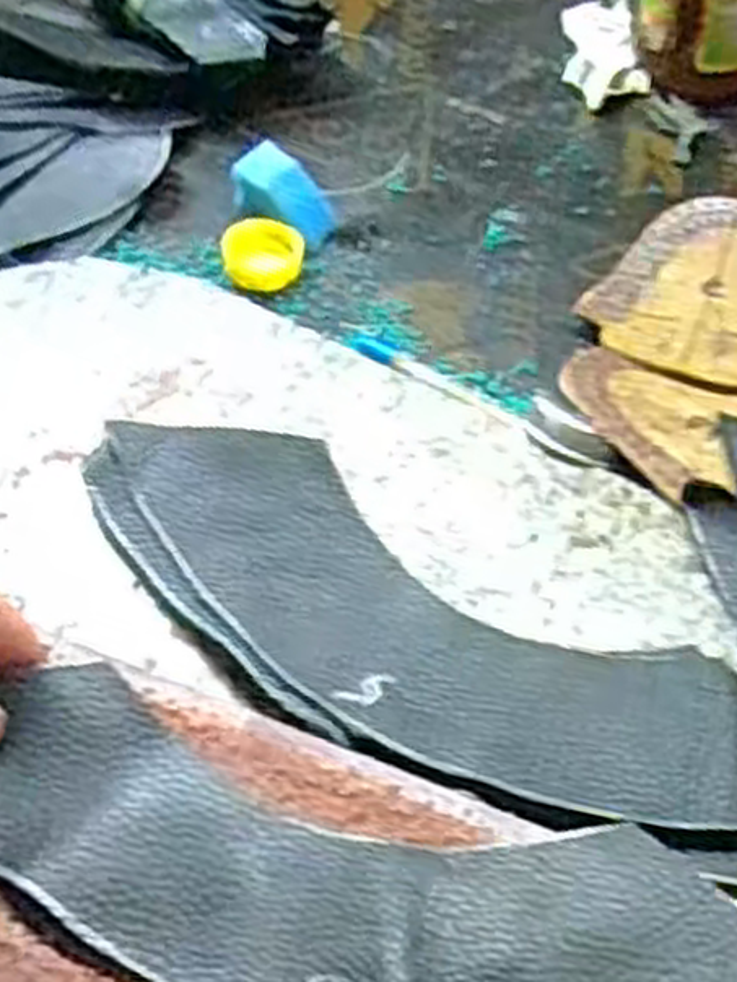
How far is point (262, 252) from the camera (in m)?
0.503
